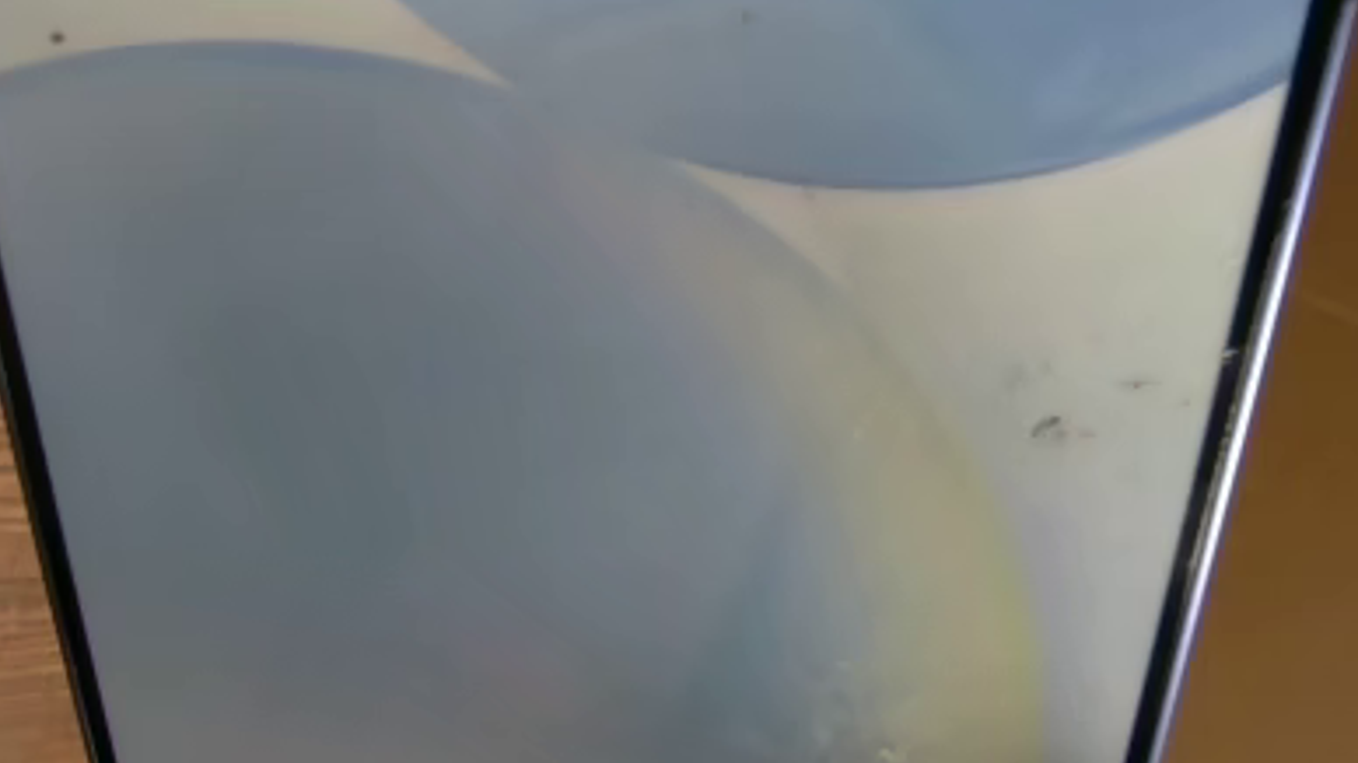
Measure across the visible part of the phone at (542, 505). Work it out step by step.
True span: about 7.6 cm
Endpoints: (33, 505), (1219, 505)
Span in pixels = 1219 - 33 = 1186 px
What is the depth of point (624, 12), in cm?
6.1
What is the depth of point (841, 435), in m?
0.07
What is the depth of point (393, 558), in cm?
7.5
